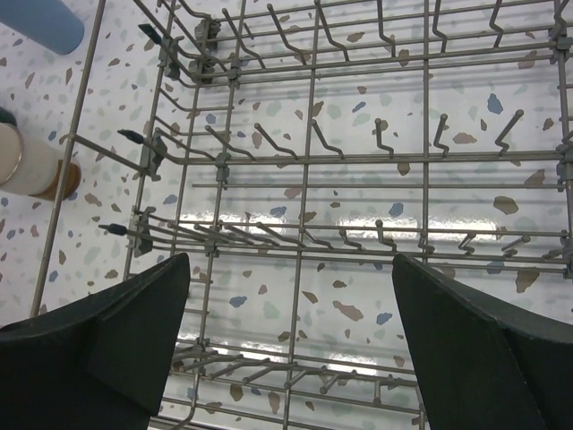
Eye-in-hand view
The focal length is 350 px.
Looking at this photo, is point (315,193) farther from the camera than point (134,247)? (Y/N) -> Y
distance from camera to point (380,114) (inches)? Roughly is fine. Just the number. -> 14
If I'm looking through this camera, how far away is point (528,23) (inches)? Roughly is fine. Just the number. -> 13
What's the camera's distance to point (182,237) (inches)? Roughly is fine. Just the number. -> 16
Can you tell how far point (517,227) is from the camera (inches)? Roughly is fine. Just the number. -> 12
